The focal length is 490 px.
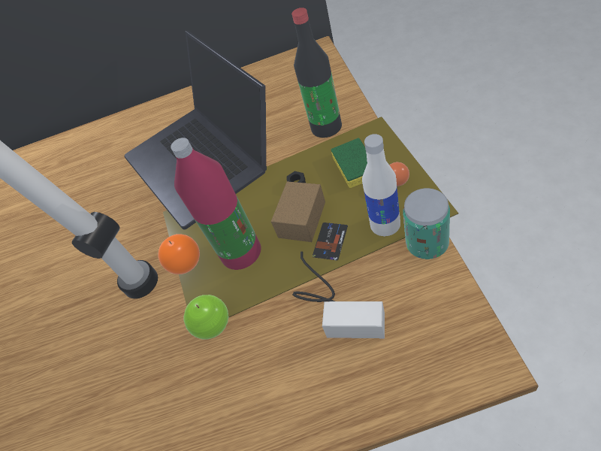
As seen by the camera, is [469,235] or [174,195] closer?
[174,195]

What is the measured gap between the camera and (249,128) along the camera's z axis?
111.5 centimetres

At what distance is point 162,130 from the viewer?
4.299 feet

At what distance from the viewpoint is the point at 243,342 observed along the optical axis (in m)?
0.906

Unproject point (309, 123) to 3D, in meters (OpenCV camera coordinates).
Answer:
(0.022, -0.241, 1.173)

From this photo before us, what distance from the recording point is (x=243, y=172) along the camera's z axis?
1148 millimetres

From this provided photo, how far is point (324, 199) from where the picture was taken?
3.433ft

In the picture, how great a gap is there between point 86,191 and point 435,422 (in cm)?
98.1

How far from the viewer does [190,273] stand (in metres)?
1.023

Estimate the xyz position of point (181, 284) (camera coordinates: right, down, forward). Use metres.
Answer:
(-0.243, 0.121, 1.011)

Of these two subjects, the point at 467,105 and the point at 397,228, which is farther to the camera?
the point at 467,105

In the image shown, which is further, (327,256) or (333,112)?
(333,112)

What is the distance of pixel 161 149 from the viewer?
1.265 metres

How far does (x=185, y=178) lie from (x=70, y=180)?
2.099 feet

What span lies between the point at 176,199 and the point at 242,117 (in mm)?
241

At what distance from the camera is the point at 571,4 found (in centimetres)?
241.1

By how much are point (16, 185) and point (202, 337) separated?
0.395 m
